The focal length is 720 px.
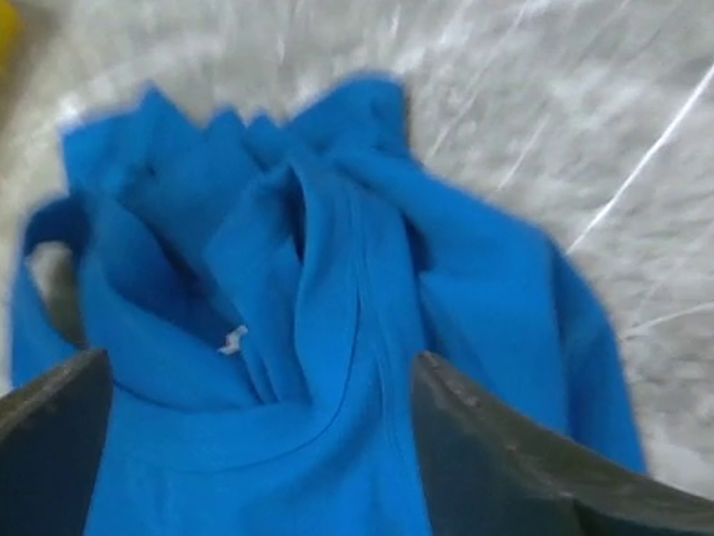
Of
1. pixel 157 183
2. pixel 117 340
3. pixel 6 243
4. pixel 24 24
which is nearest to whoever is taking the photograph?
pixel 117 340

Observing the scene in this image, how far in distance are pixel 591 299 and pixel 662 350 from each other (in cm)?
3.5

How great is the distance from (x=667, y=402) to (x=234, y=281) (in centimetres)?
17.1

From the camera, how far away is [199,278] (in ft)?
1.03

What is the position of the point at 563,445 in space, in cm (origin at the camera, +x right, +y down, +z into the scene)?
(2.7, 2.3, 9.7)

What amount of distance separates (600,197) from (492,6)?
101mm

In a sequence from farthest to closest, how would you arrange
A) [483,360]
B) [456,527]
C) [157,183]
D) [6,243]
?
[6,243] → [157,183] → [483,360] → [456,527]

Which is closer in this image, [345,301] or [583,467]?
[583,467]

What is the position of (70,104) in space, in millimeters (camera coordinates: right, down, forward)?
(-157, -89, 379)

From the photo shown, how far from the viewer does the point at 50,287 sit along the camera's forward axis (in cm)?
35.8

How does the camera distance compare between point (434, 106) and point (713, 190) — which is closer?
point (713, 190)

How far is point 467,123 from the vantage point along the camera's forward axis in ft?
1.06

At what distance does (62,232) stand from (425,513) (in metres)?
0.20

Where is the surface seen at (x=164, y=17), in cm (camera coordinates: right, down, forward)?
(-10.3, -13.4, 37.5)

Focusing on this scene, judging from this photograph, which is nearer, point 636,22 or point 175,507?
point 175,507

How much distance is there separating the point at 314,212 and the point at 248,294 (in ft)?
0.13

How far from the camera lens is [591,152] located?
309mm

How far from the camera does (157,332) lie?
0.911ft

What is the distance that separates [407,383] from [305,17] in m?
0.19

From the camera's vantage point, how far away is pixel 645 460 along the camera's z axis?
0.28 metres

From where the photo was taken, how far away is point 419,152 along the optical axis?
32.6 cm

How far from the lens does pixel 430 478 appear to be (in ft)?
0.43

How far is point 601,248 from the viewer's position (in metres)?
0.30
